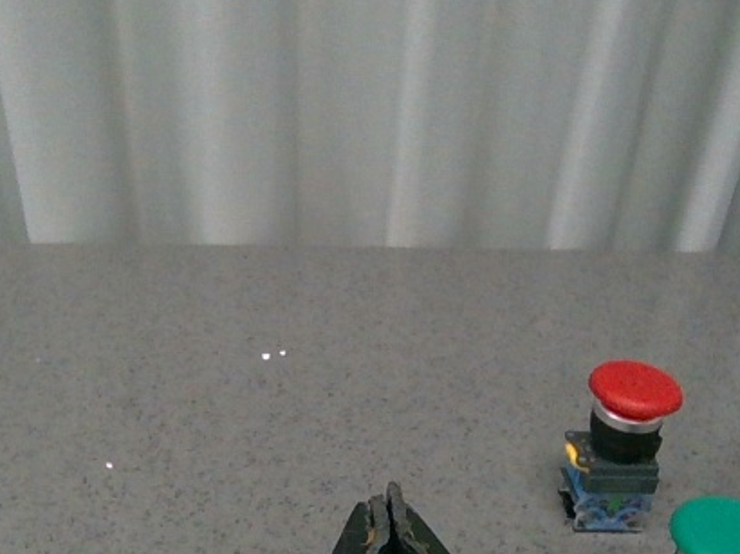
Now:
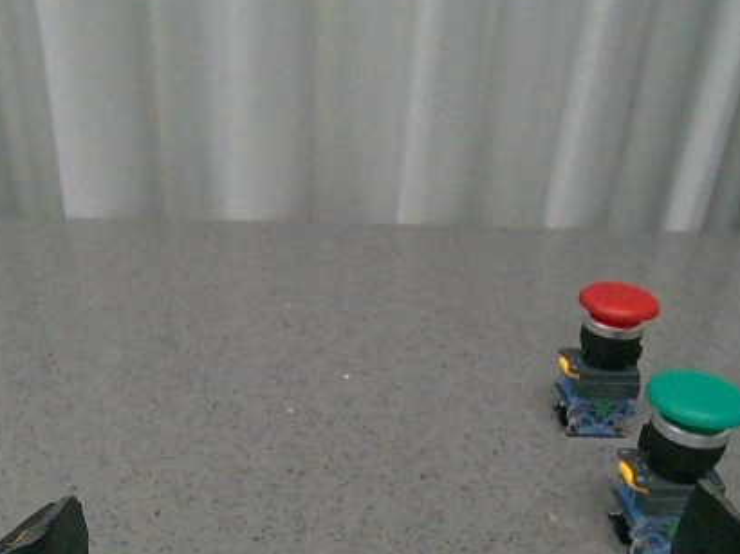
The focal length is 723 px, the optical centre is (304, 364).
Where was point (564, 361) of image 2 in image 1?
[571, 450]
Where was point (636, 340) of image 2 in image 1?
[654, 432]
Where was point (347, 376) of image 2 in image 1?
[327, 450]
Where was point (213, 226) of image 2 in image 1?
[189, 251]
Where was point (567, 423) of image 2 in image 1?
[574, 516]
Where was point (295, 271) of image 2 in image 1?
[274, 309]
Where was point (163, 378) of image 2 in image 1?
[121, 455]
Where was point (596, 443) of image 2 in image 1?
[607, 540]
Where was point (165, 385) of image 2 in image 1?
[123, 466]
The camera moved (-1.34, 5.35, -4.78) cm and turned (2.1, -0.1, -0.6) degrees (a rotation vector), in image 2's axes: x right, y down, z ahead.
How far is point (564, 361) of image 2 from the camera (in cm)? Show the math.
In image 1: (571, 450)
Lens distortion: small
With the camera's turn undone = (571, 450) rotated by (-2.1, 0.1, 0.6) degrees = (573, 480)
Shift in y = 480 - 361 = 119 px
Pixels from centre = 480 - 364 = 116 px
Depth = (focal length * move down - pixels from centre * move ahead) / shift = (723 * 5.35 - 116 * (-4.78)) / 119 = (3868.05 - (-554.48)) / 119 = 4422.53 / 119 = 37.2 cm
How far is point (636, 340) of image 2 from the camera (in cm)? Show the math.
In image 1: (654, 432)
Lens distortion: small
With the camera's turn undone = (654, 432) rotated by (-2.1, 0.1, 0.6) degrees = (656, 463)
Shift in y = 463 - 340 = 123 px
Pixels from centre = 463 - 364 = 99 px
Depth = (focal length * move down - pixels from centre * move ahead) / shift = (723 * 5.35 - 99 * (-4.78)) / 123 = (3868.05 - (-473.22)) / 123 = 4341.27 / 123 = 35.3 cm
